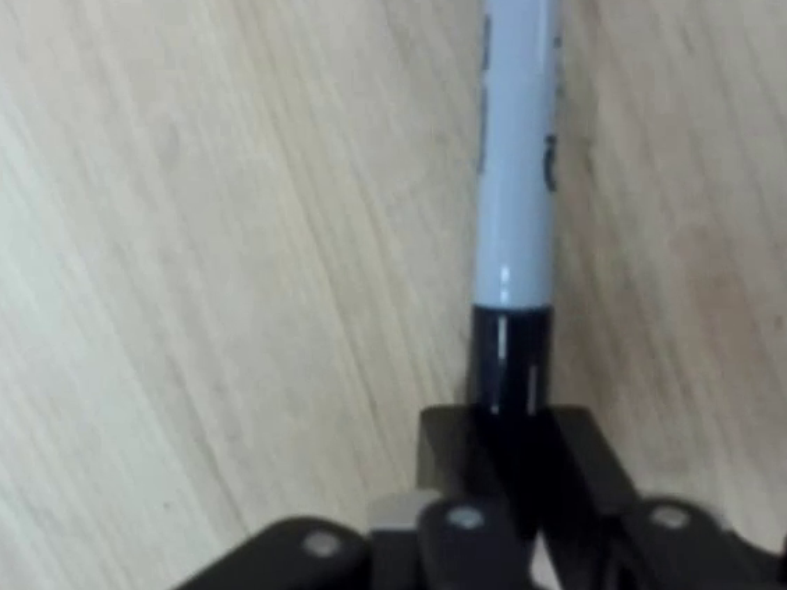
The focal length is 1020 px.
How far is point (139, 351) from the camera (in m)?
0.179
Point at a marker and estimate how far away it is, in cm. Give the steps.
Position in the image: (521, 31)
Endpoints: (481, 142), (553, 144)
Apparent size = √((553 − 481)² + (144 − 142)²) = 72 px
Actual size ≈ 1.1 cm
Depth = focal length × actual size / apparent size = 1020 × 1.1 / 72 = 15.6 cm
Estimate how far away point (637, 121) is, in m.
0.166
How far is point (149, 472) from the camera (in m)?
0.185
